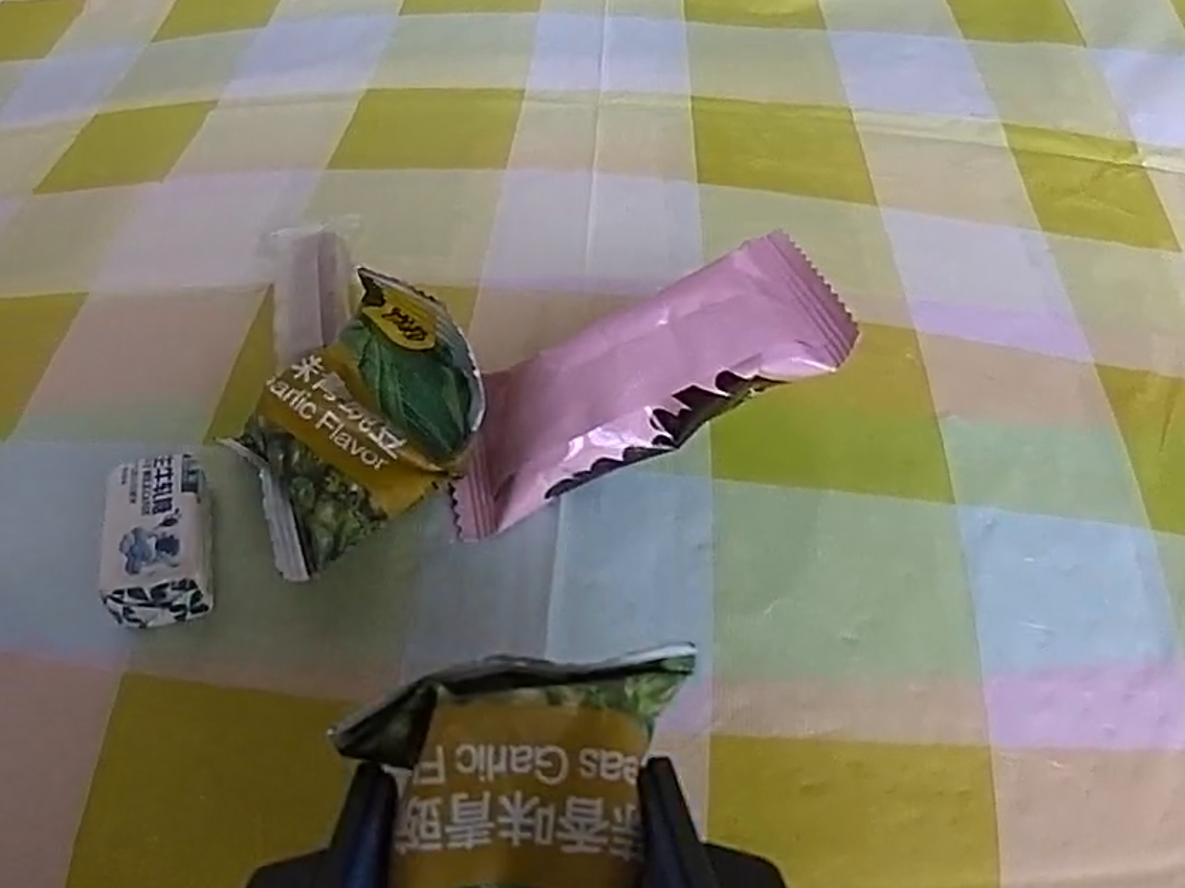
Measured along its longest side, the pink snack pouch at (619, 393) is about 79 mm.
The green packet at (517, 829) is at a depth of 105 mm.
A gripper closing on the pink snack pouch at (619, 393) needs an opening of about 29 mm.
